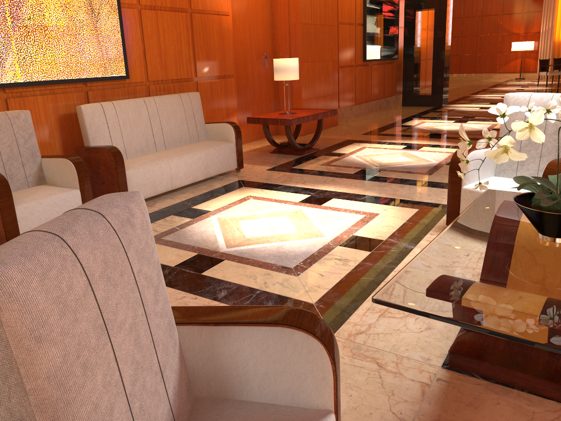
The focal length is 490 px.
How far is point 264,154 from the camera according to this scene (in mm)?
6731

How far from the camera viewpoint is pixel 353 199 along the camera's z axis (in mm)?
4449

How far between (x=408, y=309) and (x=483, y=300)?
0.83 ft

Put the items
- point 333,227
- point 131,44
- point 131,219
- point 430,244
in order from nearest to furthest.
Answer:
point 131,219
point 430,244
point 333,227
point 131,44

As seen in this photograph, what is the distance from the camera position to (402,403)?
1831mm

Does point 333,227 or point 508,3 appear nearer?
point 333,227

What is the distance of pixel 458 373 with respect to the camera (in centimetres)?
199

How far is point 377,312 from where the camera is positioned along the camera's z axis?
2.48 meters

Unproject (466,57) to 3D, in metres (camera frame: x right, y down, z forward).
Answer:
(8.31, -5.97, 21.68)

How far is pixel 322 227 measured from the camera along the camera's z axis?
3.76 meters

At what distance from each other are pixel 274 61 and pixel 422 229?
3.57 m

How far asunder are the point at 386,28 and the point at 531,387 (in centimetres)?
1020

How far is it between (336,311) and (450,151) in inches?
178

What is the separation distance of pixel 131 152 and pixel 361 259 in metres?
2.74

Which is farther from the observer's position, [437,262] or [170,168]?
[170,168]

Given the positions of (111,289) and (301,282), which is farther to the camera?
(301,282)

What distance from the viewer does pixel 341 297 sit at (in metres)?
2.65

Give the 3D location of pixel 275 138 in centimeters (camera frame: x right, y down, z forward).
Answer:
(-9, -87, 804)

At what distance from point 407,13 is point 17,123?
32.3 ft

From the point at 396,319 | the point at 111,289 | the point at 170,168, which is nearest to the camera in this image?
the point at 111,289

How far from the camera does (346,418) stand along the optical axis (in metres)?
1.77

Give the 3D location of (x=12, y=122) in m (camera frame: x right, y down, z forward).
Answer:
(-2.07, -0.53, 3.74)

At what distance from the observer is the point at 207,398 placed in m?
1.36
